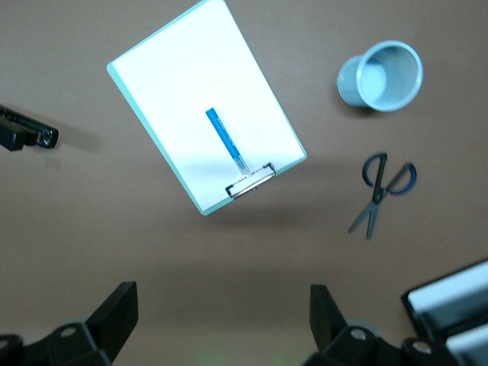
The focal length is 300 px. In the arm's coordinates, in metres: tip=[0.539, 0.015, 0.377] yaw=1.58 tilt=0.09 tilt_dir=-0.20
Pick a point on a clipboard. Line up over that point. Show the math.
Clipboard: at (195, 68)
Going straight down, the gripper lands at: (241, 174)
Error right in the picture ≈ -0.073 m
Error up in the picture ≈ 0.182 m
Picture right, in the arm's axes = (cos(yaw), sin(yaw)) = (cos(1.58), sin(1.58)) = (-0.009, 1.000)
Picture up, in the arm's axes = (-sin(yaw), cos(yaw)) = (-1.000, -0.009)
Move = error right × picture right + error up × picture up = -0.073 × (-0.009, 1.000) + 0.182 × (-1.000, -0.009) = (-0.181, -0.075) m
New position = tip + move = (0.539, 0.015) + (-0.181, -0.075) = (0.358, -0.060) m
Length of the move = √((-0.181)² + (-0.075)²) = 0.196 m
Lined up before the move (within 0.02 m)? 0.196 ≥ 0.02, so no
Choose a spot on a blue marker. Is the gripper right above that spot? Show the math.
Blue marker: at (212, 116)
Going straight down, the gripper lands at: (241, 174)
Error right in the picture ≈ -0.047 m
Error up in the picture ≈ 0.102 m
Picture right, in the arm's axes = (cos(yaw), sin(yaw)) = (cos(1.58), sin(1.58)) = (-0.009, 1.000)
Picture up, in the arm's axes = (-sin(yaw), cos(yaw)) = (-1.000, -0.009)
Move = error right × picture right + error up × picture up = -0.047 × (-0.009, 1.000) + 0.102 × (-1.000, -0.009) = (-0.102, -0.048) m
New position = tip + move = (0.539, 0.015) + (-0.102, -0.048) = (0.437, -0.033) m
Length of the move = √((-0.102)² + (-0.048)²) = 0.113 m
Lined up (within 0.02 m)? 0.113 ≥ 0.02, so no
